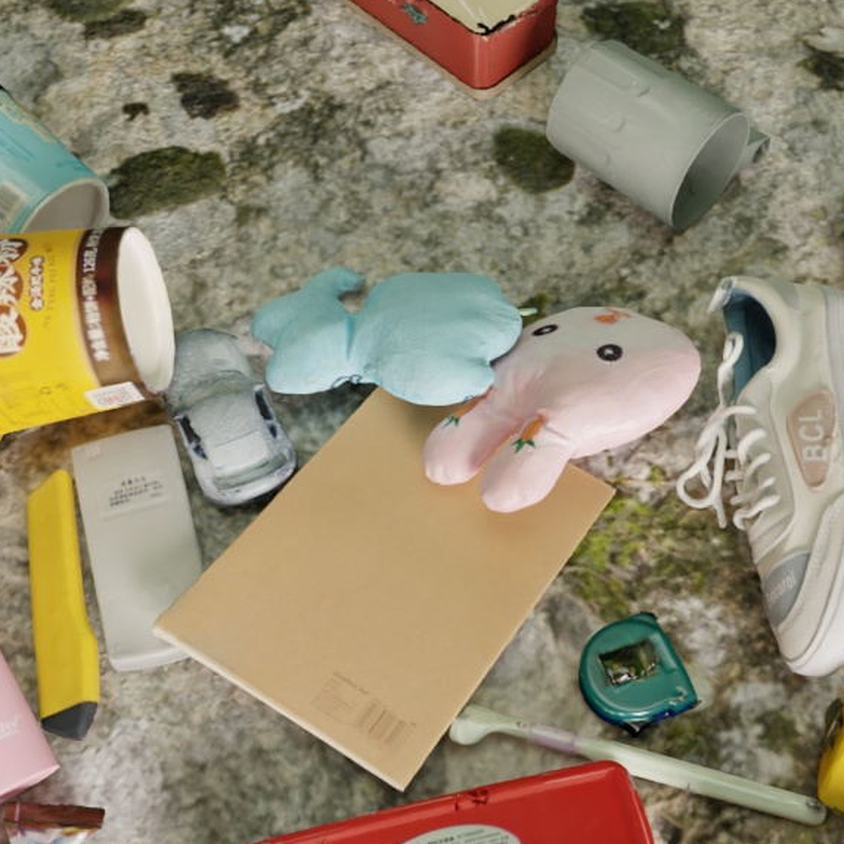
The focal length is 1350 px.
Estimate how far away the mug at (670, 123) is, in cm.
87.1
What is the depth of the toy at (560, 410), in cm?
74.4
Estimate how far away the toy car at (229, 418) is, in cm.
75.5
